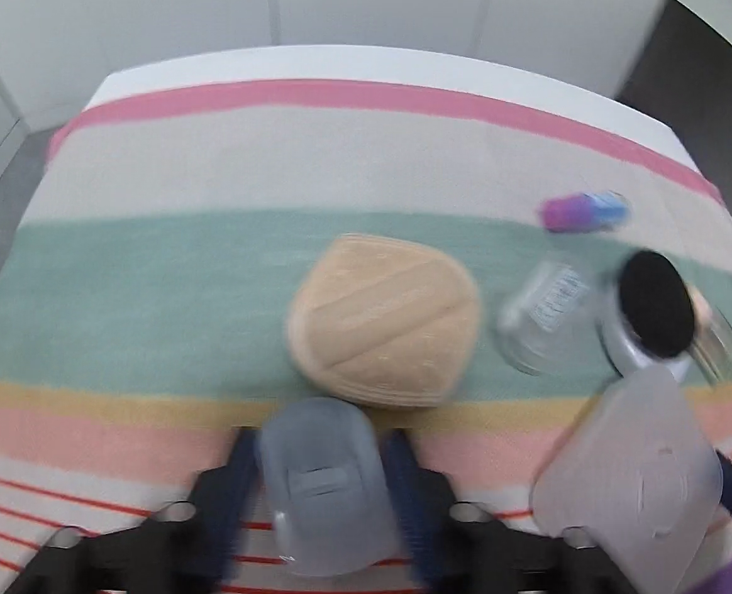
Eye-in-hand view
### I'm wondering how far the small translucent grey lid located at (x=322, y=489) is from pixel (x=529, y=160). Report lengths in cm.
20.2 centimetres

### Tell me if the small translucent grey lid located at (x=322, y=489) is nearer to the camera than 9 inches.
yes

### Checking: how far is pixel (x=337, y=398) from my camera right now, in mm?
119 millimetres

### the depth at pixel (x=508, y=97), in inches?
9.3 inches

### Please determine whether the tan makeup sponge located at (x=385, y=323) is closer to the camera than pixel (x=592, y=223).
yes

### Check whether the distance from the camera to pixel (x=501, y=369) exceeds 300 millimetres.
no

